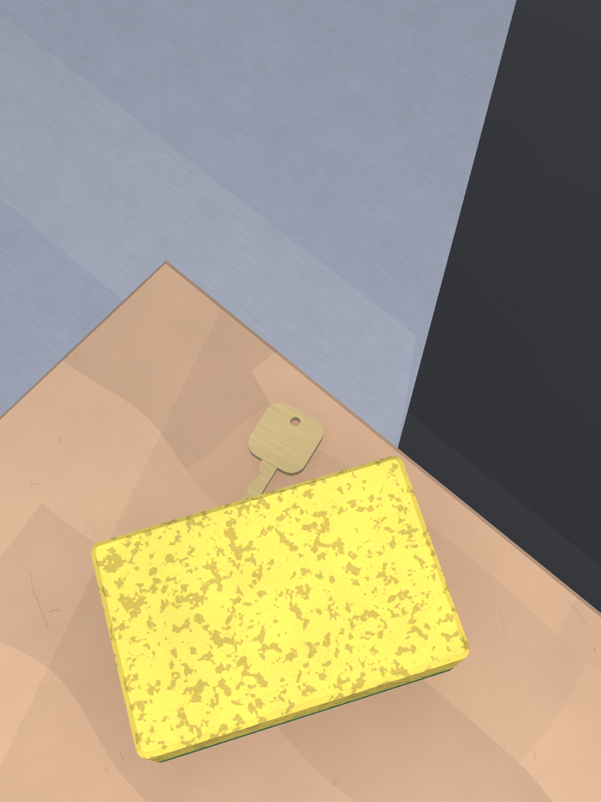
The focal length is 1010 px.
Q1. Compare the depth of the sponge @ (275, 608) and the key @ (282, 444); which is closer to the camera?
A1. The sponge

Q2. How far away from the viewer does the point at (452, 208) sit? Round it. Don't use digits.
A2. One hundred forty-nine centimetres

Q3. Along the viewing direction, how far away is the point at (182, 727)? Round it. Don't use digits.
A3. Thirty-three centimetres

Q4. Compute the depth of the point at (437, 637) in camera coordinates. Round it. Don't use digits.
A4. Thirty-four centimetres

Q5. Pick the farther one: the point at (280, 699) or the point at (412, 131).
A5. The point at (412, 131)

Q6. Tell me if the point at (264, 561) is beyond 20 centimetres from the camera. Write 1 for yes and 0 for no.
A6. 1

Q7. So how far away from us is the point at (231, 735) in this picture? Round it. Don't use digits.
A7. Thirty-four centimetres

